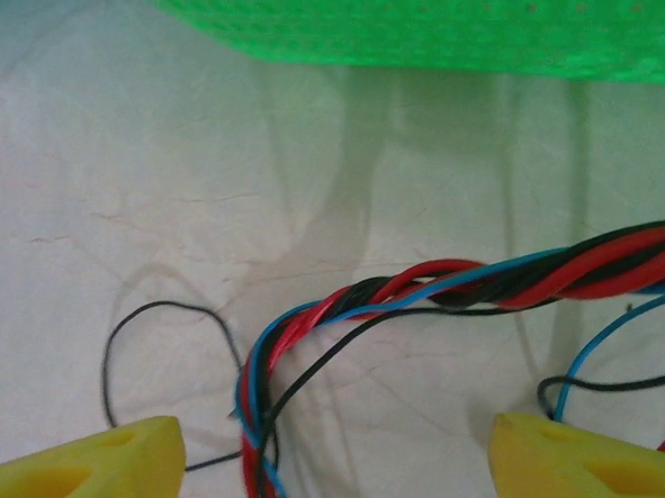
Input: Looking at the image, is the green basket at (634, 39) situated on the gripper's left or right?
[A] left
[B] right
Output: [B]
Input: 0.059 metres forward along the gripper axis — would that still leave it short of the green basket?
[A] Yes
[B] No
Output: [B]
Input: up or down in the cam view to aim at the green basket
[A] up
[B] down
Output: [A]
